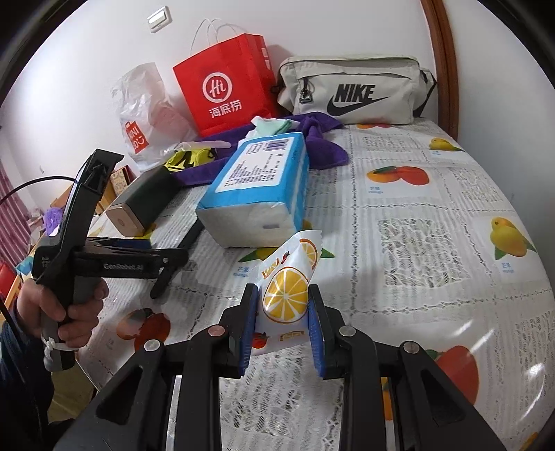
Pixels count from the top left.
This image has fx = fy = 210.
### Depth to the spot at (440, 282), please. [centimetres]
13.1 cm

### Can you tell how far the spot at (225, 135) is from the camera? [centimetres]
47.9 cm

### Let me know the depth of the spot at (353, 316). [centimetres]
13.5 cm

### How far into the scene is the spot at (313, 387), counting from the camera? [centimetres]
10.7 cm

### Check whether the distance from the camera to the spot at (322, 405) is below 6 cm.
nope

### Camera-to-spot at (313, 165) range? [centimetres]
29.4 cm

### Estimate how far from the lens the spot at (352, 105) is. [centimetres]
37.9 cm

